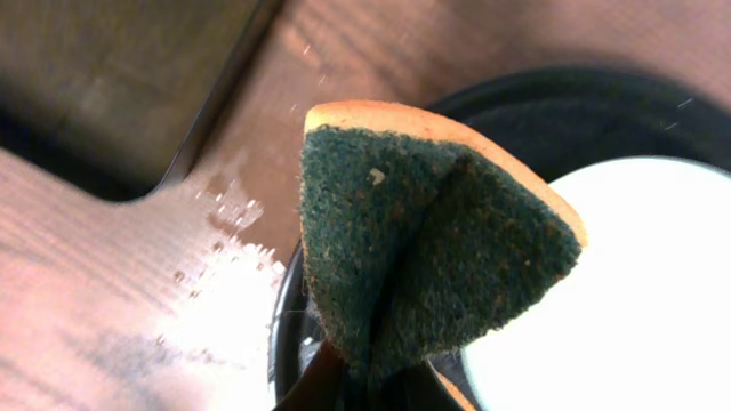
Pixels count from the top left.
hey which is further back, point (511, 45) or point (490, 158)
point (511, 45)

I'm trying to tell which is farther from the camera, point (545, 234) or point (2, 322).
point (2, 322)

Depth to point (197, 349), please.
about 226 mm

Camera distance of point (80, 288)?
about 219 mm

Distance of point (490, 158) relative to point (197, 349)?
about 226 mm

